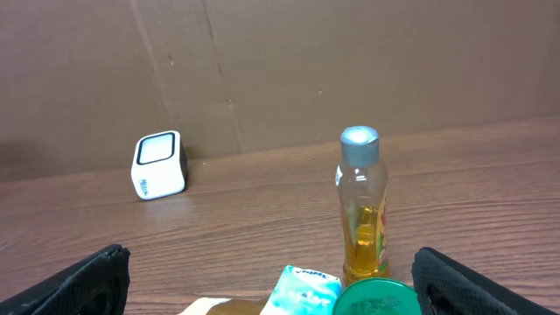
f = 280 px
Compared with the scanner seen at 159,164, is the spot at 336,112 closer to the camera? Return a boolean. false
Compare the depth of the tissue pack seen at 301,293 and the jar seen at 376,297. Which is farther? the tissue pack
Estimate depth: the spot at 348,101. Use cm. 57.8 cm
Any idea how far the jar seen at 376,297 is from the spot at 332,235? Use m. 0.173 m
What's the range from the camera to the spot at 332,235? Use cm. 36.2 cm
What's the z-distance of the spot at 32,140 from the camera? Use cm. 70.3 cm
